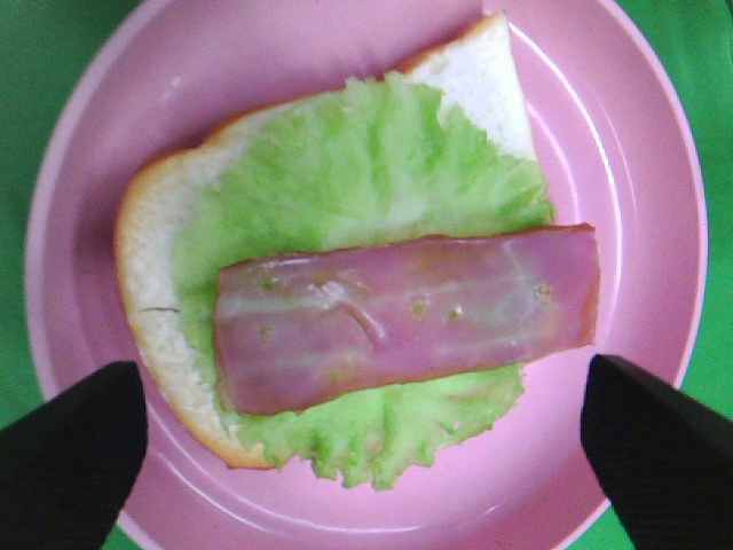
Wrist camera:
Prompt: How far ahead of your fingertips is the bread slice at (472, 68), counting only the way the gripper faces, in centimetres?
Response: 7.5

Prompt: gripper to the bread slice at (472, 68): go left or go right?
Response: right

